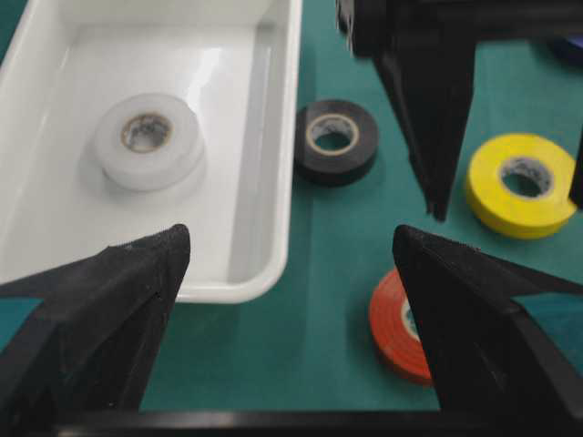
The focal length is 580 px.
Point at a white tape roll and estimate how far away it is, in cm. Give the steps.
Pixel: (148, 138)
Opposite edges: (98, 157), (199, 127)
Size in pixels = √((199 − 98)² + (157 − 127)²) = 105 px
Actual size ≈ 7.4 cm
Depth = focal length × actual size ÷ size in pixels = 580 × 7.4 ÷ 105 = 40.9 cm
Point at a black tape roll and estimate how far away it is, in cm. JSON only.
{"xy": [341, 167], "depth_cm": 40.2}
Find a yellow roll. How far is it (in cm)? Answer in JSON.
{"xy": [516, 216], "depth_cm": 37.4}
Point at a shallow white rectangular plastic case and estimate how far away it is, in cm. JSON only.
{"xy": [82, 55], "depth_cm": 49.4}
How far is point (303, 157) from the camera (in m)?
0.408
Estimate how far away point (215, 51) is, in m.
0.487
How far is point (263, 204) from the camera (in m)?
0.397
